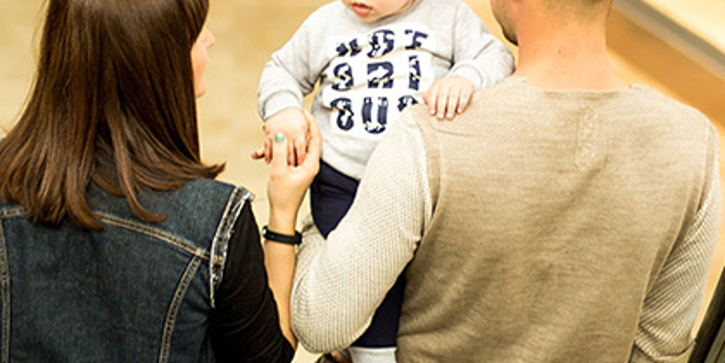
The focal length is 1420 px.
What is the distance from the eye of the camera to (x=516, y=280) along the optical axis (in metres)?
1.82

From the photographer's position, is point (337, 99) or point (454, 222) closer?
point (454, 222)

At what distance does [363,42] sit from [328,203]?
10.2 inches

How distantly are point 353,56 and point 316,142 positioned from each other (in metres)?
0.26

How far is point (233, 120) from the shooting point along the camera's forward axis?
639cm

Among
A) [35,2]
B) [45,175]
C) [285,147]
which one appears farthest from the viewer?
[35,2]

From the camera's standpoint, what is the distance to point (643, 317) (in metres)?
2.01

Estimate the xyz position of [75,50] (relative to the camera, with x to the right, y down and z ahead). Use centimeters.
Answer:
(-33, -15, 167)

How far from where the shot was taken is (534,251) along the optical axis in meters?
1.79

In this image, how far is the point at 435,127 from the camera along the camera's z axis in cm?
174

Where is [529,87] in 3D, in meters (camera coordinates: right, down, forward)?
(0.21, -0.12, 1.75)

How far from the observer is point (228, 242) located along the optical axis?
168 cm

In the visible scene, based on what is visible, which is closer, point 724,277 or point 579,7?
point 579,7

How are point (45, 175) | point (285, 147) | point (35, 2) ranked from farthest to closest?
point (35, 2) → point (285, 147) → point (45, 175)

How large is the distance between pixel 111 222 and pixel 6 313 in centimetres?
20

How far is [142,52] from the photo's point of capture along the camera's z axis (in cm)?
167

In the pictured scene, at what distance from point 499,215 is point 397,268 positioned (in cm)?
15

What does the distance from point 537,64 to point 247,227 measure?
412 millimetres

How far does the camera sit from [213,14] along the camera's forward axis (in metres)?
7.36

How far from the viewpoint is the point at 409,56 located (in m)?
2.22

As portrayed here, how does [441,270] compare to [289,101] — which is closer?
[441,270]

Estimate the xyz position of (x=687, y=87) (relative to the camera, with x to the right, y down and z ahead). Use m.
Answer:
(1.49, -0.43, 6.47)

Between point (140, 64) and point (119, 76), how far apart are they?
28 mm
